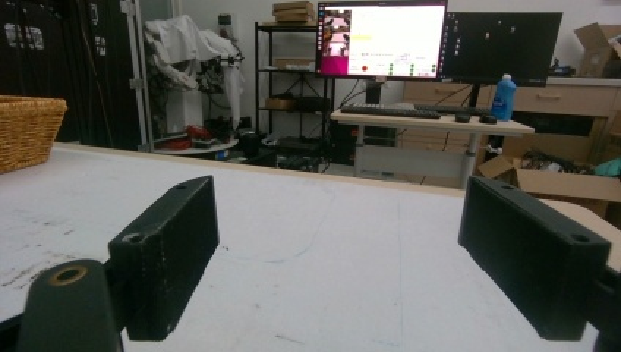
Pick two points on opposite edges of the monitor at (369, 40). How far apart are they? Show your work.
Real size ≈ 58.8 cm
Opposite edges: (317, 40), (441, 40)
Size in pixels = 441 - 317 = 124 px
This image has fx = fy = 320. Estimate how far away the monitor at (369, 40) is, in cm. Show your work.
Distance from the camera = focal length * real size / size in pixels = 320 * 58.8 / 124 = 151.7 cm
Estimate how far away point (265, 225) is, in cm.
29.3
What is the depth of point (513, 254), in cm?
7.8
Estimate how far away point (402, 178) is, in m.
2.104
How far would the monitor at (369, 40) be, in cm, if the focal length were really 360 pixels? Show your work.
Distance from the camera = focal length * real size / size in pixels = 360 * 58.8 / 124 = 170.7 cm
